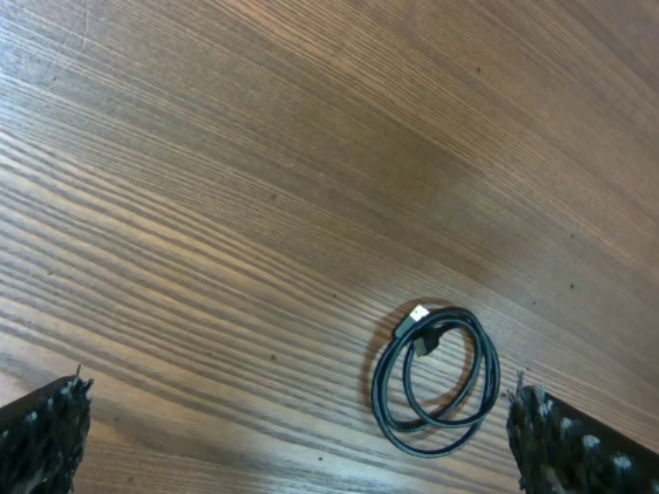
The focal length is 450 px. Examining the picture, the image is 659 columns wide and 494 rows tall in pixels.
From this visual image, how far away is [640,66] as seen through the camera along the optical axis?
41.2cm

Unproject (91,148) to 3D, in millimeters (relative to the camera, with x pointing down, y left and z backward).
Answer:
(-56, 135, -245)

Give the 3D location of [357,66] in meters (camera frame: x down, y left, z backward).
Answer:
(-0.123, -0.019, -0.304)

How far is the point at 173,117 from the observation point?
261 mm

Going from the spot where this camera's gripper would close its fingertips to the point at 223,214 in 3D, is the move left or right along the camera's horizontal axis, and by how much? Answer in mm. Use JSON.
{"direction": "left", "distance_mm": 61}

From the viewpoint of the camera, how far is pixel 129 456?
0.892 feet

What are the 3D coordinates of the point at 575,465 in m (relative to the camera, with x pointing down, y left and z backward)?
(0.037, -0.042, -0.077)

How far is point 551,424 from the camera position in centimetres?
8.3

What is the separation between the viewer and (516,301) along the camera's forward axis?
383 mm

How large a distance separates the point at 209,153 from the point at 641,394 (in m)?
0.483

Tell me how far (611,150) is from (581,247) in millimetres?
91

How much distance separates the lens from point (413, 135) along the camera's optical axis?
0.327 meters

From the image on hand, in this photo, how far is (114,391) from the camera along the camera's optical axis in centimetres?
26.4

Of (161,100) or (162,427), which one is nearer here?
(161,100)

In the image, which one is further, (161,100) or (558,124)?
(558,124)

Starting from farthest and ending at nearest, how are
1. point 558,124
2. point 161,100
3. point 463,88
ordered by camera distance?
point 558,124 → point 463,88 → point 161,100

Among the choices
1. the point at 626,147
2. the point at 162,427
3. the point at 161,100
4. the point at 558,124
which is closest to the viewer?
the point at 161,100

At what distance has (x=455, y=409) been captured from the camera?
37.0 cm

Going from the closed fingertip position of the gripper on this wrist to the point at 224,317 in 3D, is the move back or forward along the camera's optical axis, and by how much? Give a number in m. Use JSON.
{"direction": "forward", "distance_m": 0.191}

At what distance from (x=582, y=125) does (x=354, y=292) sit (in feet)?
0.827

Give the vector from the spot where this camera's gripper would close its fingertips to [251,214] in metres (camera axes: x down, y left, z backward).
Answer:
(-0.055, 0.044, -0.191)

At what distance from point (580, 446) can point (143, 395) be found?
25.9 cm

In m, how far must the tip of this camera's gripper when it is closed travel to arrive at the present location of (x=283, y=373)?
0.220

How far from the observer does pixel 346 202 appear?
31.2 cm

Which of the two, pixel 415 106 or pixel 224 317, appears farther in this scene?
pixel 415 106

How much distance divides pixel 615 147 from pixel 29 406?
0.472 m

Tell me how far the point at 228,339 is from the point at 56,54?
0.193m
